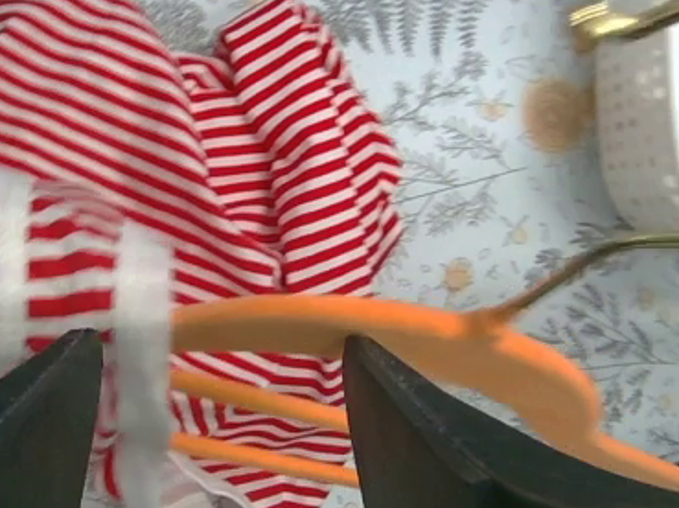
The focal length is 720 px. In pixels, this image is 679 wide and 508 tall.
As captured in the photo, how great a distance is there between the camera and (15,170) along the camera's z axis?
0.987 ft

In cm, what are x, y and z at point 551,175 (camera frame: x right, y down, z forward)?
(12.6, -4.7, 46.3)

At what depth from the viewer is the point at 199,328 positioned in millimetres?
161

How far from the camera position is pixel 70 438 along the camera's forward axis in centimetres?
11.8

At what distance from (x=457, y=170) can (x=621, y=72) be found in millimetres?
105

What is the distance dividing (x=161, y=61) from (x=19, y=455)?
0.263 m

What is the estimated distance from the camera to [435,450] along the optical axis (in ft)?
0.290

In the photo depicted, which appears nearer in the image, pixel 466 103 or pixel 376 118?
pixel 376 118

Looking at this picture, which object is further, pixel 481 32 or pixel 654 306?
pixel 654 306

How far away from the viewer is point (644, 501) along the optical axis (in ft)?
0.231

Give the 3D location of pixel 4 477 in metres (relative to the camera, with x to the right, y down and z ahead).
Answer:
(-0.040, 0.027, 0.082)

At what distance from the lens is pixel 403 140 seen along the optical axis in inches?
16.71

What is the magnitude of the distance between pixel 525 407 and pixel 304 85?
202 mm

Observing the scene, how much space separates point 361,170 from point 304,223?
0.157 ft

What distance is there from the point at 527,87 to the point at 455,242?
106mm

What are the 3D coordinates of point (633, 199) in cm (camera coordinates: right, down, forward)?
(16.7, -3.1, 44.5)

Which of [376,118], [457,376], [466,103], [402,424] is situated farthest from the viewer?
[466,103]

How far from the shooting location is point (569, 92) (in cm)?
47.0

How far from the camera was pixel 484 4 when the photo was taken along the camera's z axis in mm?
448

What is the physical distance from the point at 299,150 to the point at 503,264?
6.72 inches

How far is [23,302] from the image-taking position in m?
0.159

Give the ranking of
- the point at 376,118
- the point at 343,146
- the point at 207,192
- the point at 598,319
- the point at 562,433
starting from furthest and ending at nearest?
1. the point at 598,319
2. the point at 376,118
3. the point at 343,146
4. the point at 207,192
5. the point at 562,433

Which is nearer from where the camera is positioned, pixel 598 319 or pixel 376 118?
pixel 376 118
